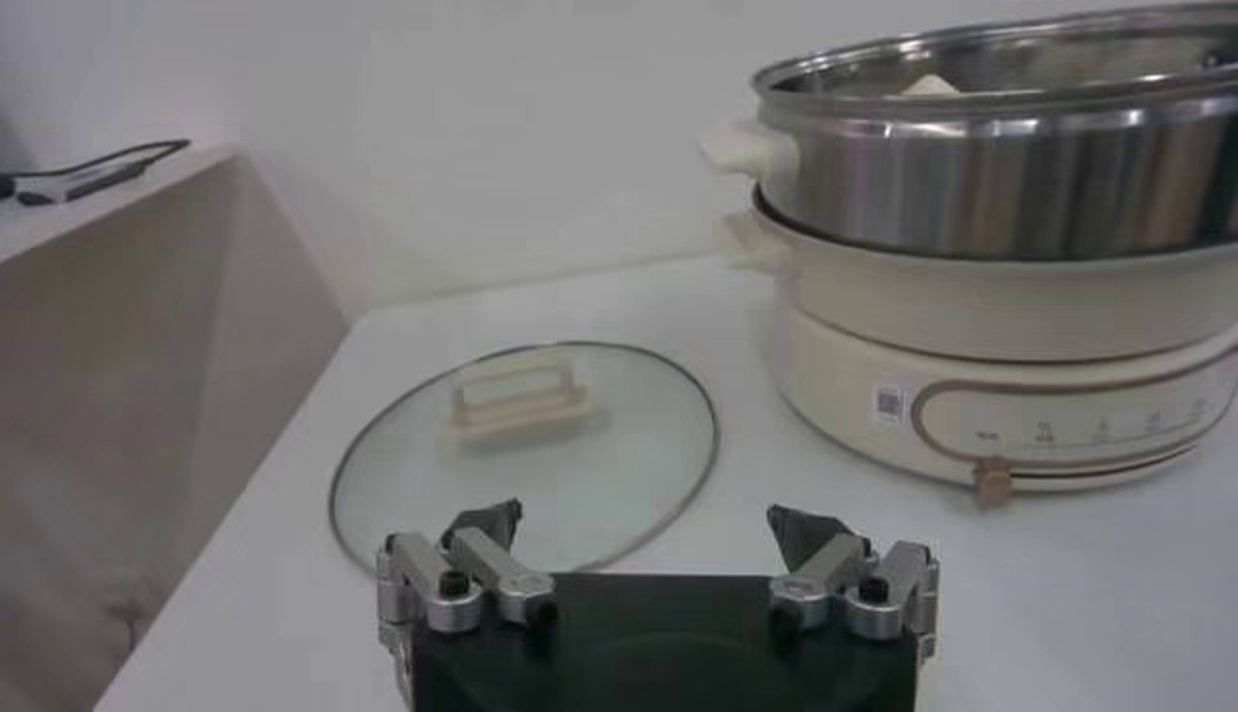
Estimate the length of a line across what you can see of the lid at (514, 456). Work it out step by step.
True size ≈ 27.8 cm
Endpoints: (345, 456), (714, 456)
Size in the image = 714 - 345 = 369 px
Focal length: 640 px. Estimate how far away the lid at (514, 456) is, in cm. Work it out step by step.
Depth = focal length × true size / size in the image = 640 × 27.8 / 369 = 48.2 cm
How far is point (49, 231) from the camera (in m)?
0.430
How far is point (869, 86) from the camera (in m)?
0.472
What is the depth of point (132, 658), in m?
0.352
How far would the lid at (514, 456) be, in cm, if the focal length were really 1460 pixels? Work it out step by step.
Depth = focal length × true size / size in the image = 1460 × 27.8 / 369 = 110.0 cm
